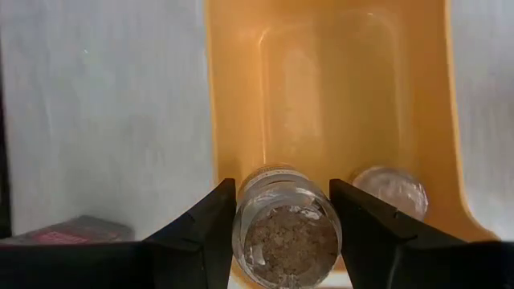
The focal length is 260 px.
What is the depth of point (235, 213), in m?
0.092
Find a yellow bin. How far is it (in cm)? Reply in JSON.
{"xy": [331, 73], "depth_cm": 21.2}
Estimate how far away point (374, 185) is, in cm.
15.2
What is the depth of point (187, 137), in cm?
23.7
